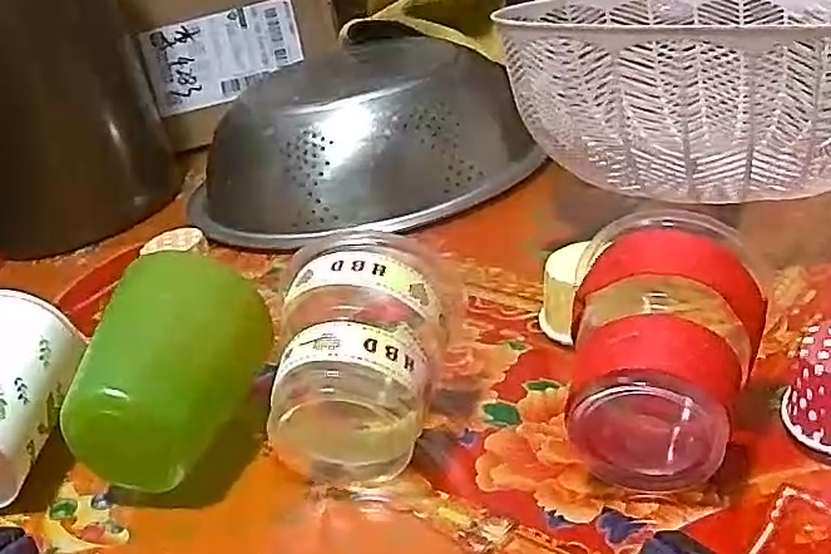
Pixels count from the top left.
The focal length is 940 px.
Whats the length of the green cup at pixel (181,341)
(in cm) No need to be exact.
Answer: 10 cm.
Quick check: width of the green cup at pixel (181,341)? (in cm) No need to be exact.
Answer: 6 cm.
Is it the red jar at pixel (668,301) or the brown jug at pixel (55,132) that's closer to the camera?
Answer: The red jar.
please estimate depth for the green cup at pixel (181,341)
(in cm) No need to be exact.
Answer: 36 cm.
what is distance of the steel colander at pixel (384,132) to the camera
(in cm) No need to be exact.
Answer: 54 cm.
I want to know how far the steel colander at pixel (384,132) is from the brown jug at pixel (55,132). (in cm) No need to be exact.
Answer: 23 cm.
